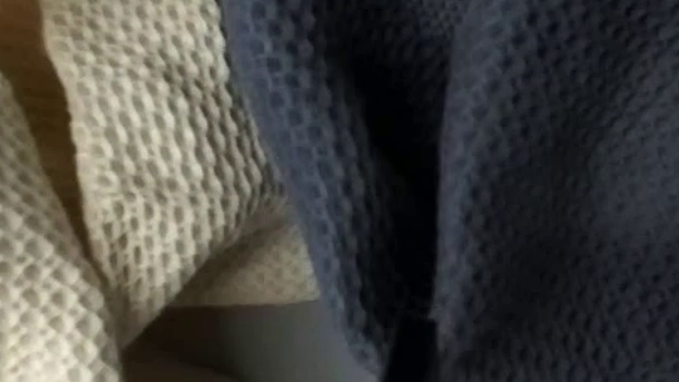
pixel (318, 322)/the dark towel at (667, 107) closer to camera - the dark towel at (667, 107)
dist pixel (69, 353) to the dark towel at (667, 107) - 0.150 m
est. distance pixel (362, 180) to pixel (165, 91) - 0.069 m
